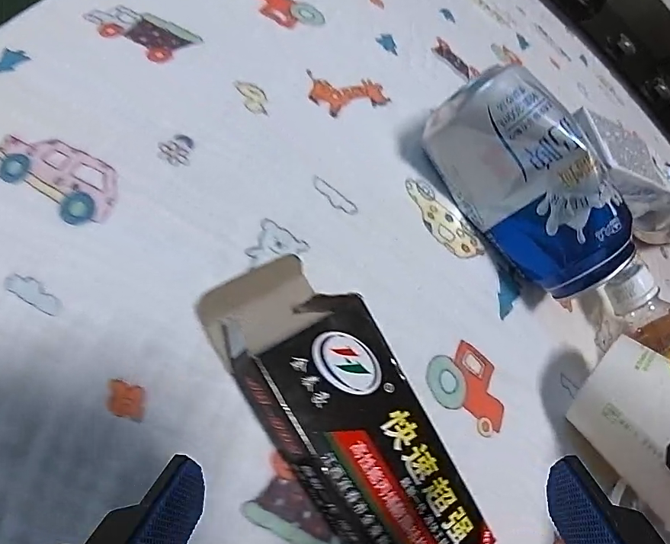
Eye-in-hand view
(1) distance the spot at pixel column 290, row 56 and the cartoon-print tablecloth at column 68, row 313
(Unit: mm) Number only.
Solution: 164
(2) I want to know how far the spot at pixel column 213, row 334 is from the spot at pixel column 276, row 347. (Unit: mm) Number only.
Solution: 25
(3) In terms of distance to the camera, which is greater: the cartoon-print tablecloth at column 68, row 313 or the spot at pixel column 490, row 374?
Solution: spot at pixel column 490, row 374
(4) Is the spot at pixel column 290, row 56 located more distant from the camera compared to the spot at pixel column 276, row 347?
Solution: Yep
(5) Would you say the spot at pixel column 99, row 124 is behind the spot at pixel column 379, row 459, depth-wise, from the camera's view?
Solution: Yep
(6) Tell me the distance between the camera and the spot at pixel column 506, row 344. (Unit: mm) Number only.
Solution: 213
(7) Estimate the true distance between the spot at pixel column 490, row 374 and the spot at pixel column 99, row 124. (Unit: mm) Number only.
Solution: 198
